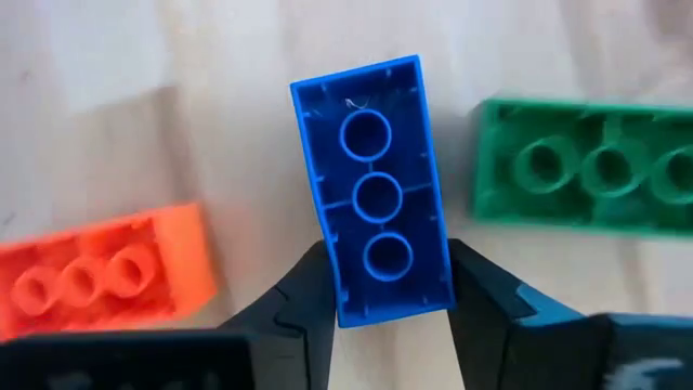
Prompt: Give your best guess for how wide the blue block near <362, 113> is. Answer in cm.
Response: 3.0 cm

